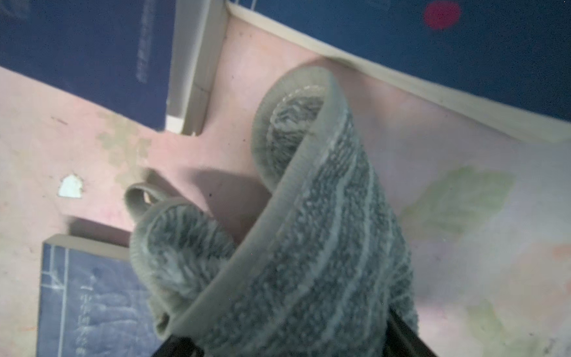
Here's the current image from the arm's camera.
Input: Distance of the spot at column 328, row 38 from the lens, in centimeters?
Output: 7.2 centimeters
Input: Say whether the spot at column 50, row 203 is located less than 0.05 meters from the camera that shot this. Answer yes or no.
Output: no
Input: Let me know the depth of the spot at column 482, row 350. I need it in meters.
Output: 0.114 meters
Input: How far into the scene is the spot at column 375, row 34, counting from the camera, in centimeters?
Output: 7.3 centimeters
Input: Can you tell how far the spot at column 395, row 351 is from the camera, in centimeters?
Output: 7.0 centimeters
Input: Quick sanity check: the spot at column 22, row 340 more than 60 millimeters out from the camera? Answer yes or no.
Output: yes
